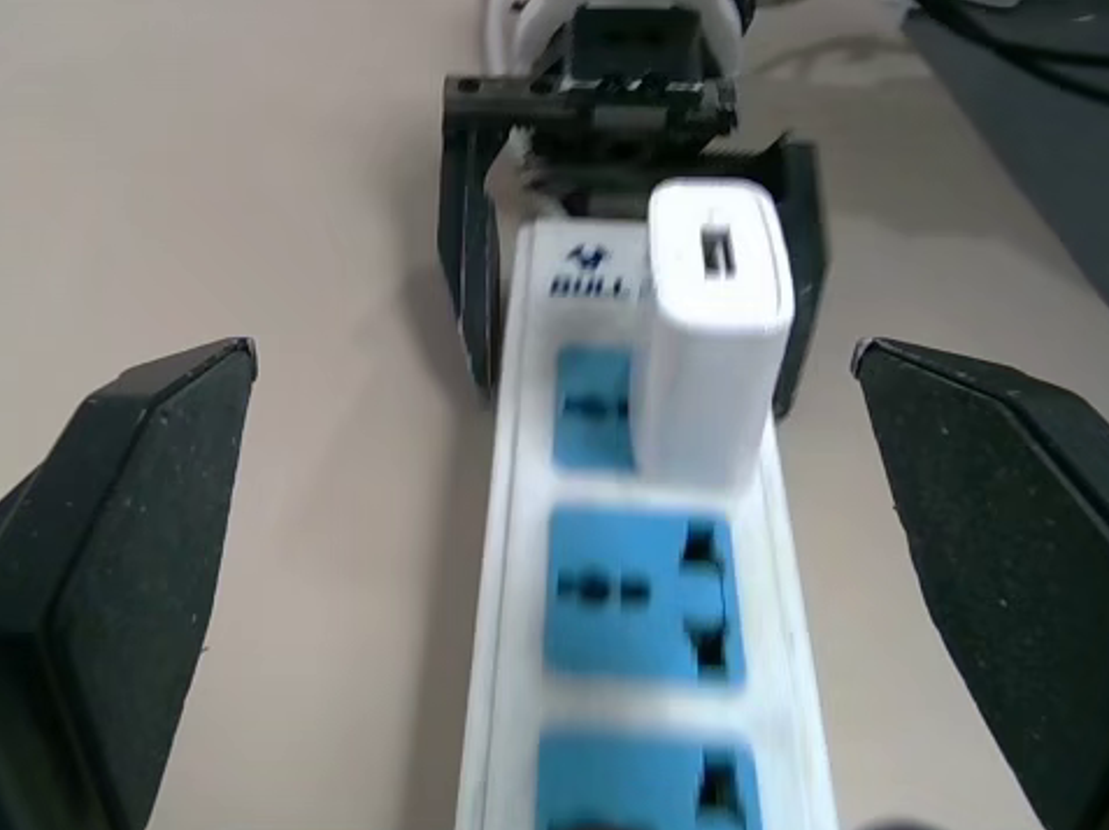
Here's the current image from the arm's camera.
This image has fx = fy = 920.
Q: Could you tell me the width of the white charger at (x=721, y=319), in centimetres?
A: 2.5 cm.
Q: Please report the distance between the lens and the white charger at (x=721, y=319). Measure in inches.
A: 5.9 in.
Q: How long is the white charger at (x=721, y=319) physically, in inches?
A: 2.3 in.
